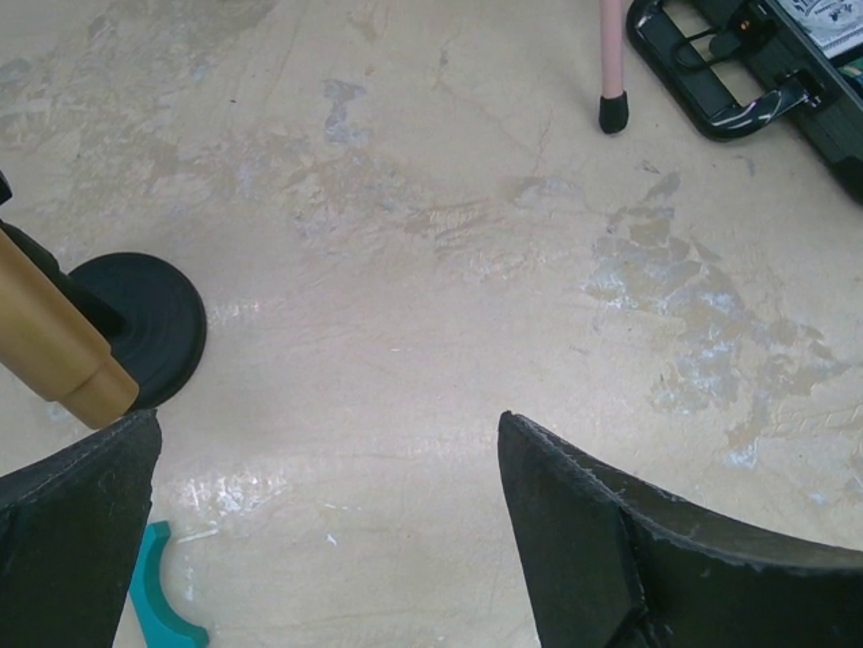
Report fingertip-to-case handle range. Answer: 40.3 cm
